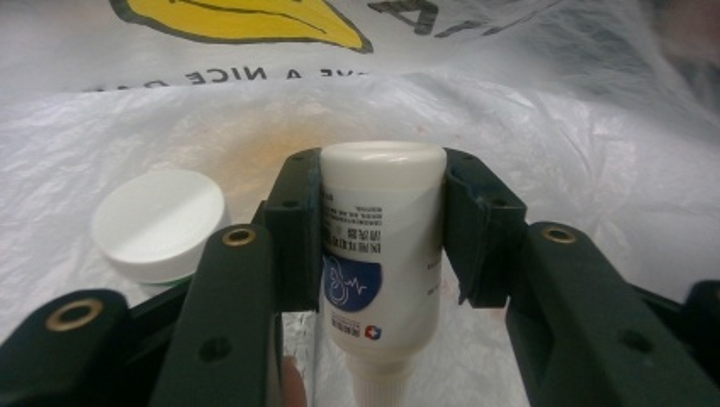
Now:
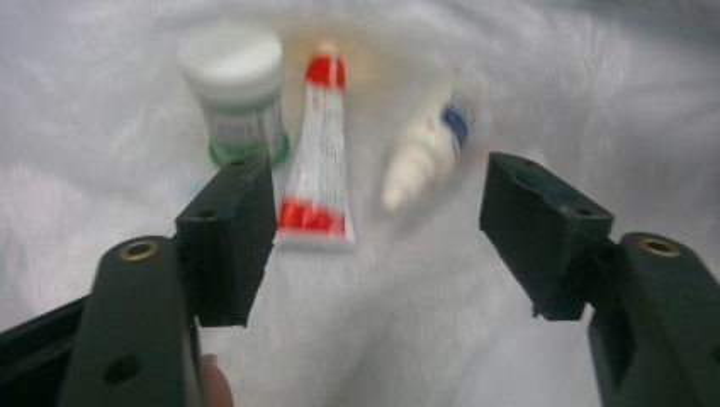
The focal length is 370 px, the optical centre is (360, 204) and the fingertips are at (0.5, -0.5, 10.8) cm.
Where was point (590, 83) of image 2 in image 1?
[593, 189]
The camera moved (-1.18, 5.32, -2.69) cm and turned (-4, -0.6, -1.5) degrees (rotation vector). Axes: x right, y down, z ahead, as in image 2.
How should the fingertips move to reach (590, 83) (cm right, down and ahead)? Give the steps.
In image 1: (593, 189)
Lens distortion: small
Corrected for the turn = (593, 189) rotated by (4, 0.6, 1.5) degrees = (600, 169)
Disparity in y = 169 - 83 = 86 px
Pixels from centre = 169 - 204 = -35 px
Depth = (focal length × move down - pixels from centre × move ahead) / disparity = (370 × 5.32 - (-35) × (-2.69)) / 86 = (1968.4 - 94.15) / 86 = 1874.25 / 86 = 21.8 cm
Right of the camera = (x - centre x) × depth / focal length = (590 - 360) × 21.8 / 370 = 13.6 cm
Down from the camera = (y - centre y) × depth / focal length = (83 - 204) × 21.8 / 370 = -7.1 cm
From the fingertips = (right, down, depth) - fingertips = (13.6, -7.1, 21.8) - (0.5, -0.5, 10.8) = (13.1, -6.6, 11.0) cm
Would closing now pinch that exact spot? no
